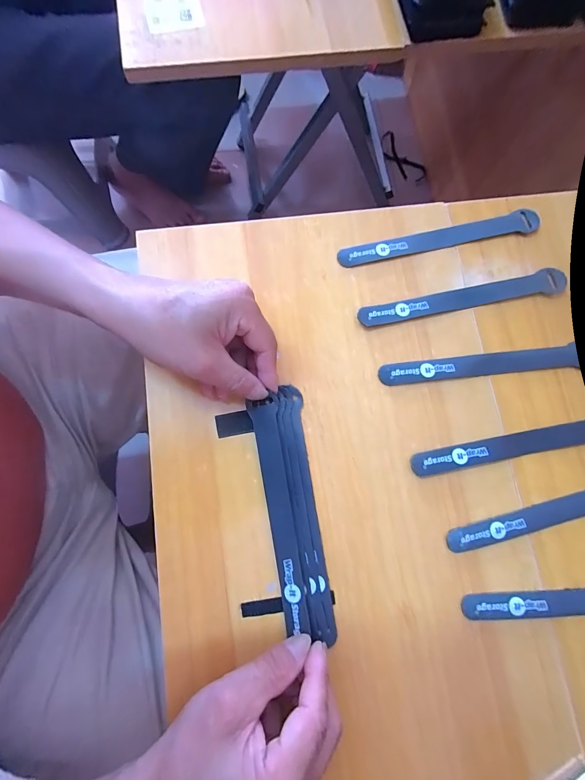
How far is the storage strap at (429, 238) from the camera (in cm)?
32.4
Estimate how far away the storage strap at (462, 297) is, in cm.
31.2
